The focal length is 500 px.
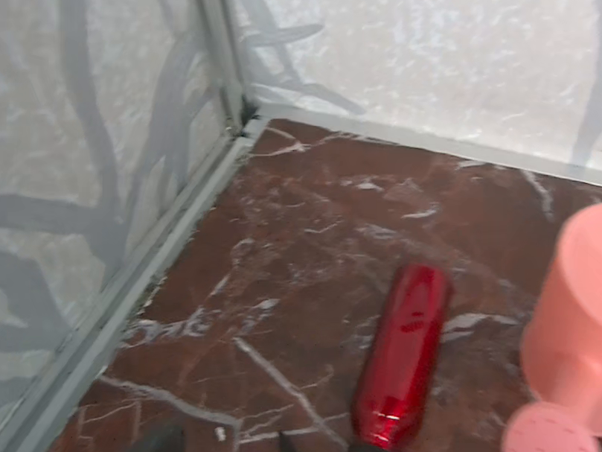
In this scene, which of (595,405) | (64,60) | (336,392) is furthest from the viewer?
(64,60)

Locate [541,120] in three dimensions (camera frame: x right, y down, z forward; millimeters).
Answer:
(248, -101, 470)

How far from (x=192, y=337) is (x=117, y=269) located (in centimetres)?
14.4

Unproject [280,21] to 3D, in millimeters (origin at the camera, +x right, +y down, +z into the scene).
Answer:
(-18, -196, 517)

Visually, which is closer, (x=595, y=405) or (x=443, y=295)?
(x=595, y=405)

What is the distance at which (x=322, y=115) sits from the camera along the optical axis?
57.4 centimetres

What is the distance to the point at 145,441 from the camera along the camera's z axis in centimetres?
10.0

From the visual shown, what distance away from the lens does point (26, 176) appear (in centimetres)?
41.2

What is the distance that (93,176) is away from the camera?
1.527 feet

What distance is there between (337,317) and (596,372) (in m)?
0.195

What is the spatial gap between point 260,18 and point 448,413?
394mm

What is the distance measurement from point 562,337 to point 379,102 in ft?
1.080

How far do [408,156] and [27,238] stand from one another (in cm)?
31.3

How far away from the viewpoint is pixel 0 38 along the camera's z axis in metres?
0.366

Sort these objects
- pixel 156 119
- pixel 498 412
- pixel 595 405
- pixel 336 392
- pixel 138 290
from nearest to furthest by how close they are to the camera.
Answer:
pixel 595 405
pixel 498 412
pixel 336 392
pixel 138 290
pixel 156 119

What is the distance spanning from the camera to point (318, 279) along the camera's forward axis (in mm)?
426

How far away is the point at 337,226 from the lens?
0.456 metres

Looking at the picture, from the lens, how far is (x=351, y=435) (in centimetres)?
32.0

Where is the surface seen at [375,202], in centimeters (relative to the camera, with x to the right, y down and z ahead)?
(7.2, -2.0, 46.7)

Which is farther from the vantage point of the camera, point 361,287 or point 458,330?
point 361,287

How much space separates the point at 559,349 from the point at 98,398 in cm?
30.4

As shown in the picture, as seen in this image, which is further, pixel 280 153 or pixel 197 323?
pixel 280 153

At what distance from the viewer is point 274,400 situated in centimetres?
37.2
